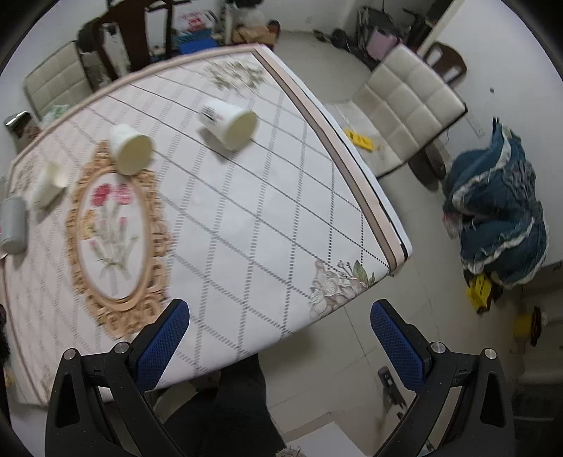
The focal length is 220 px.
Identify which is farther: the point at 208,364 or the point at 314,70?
the point at 314,70

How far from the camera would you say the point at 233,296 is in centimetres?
27.9

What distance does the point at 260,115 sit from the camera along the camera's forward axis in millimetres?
367

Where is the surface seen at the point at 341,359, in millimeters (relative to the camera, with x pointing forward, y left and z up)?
(955, -314, -619)

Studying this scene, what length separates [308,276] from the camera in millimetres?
304

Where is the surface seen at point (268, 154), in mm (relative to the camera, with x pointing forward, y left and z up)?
(345, 19, 141)

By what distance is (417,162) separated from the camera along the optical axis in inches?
51.43

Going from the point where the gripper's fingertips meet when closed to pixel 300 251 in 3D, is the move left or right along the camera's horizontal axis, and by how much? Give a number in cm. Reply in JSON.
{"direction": "right", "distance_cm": 2.8}

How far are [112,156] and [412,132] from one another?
0.955m

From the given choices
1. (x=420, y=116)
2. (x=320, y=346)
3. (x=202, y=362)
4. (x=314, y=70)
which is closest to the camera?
(x=202, y=362)

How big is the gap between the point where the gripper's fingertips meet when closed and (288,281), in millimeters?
170

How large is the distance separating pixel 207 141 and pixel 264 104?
146 millimetres

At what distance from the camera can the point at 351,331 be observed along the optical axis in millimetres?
1001

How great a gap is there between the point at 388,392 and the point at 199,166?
1423mm

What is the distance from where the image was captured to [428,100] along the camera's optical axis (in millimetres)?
554

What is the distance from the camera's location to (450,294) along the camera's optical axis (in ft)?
3.955

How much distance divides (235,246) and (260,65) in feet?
1.528

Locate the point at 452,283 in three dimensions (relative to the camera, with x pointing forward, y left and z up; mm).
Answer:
(1231, -1301, -340)

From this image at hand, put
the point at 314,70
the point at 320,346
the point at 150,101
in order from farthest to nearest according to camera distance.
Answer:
1. the point at 314,70
2. the point at 320,346
3. the point at 150,101

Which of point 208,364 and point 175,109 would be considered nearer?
point 208,364

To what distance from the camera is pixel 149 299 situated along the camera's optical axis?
0.834 ft

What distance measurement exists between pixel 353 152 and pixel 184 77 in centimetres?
42.5

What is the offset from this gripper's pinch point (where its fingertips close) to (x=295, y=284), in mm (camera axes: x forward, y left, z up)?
(168, -20, -28)

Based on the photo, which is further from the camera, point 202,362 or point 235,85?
point 235,85

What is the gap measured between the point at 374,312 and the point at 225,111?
0.323 meters

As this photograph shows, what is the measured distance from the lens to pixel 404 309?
1094 millimetres

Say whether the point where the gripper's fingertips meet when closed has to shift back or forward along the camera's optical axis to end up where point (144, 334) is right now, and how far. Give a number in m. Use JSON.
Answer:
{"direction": "back", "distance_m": 0.055}
